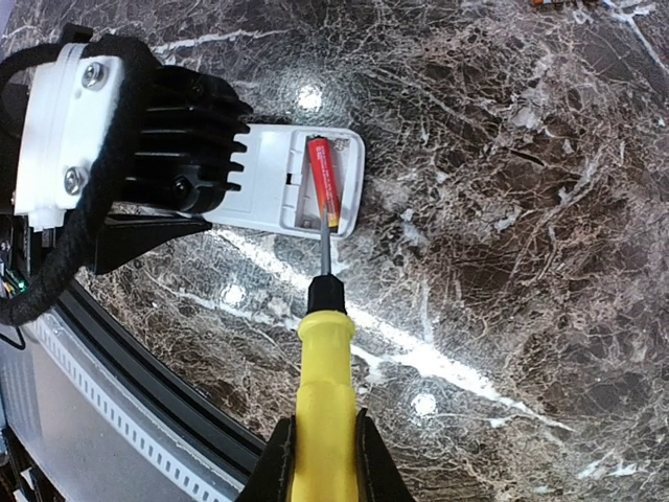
Q: Could you estimate how far the surface at (129, 64) is from the camera (inches)? Reply in plain English.
A: It's about 2.4 inches away.
Q: Which is at a greater distance from the camera, the surface at (60, 21) or the surface at (273, 151)? Reply in plain English.
A: The surface at (60, 21), it's more distant.
Q: The surface at (637, 220) is further than the surface at (228, 92) by how much (inches)? Reply in plain English.
A: That's about 1.9 inches.
Q: How far apart are the surface at (273, 151) and the surface at (554, 29) in real space, point to point (inches)? Reply in plain English.
A: 6.2 inches or so.
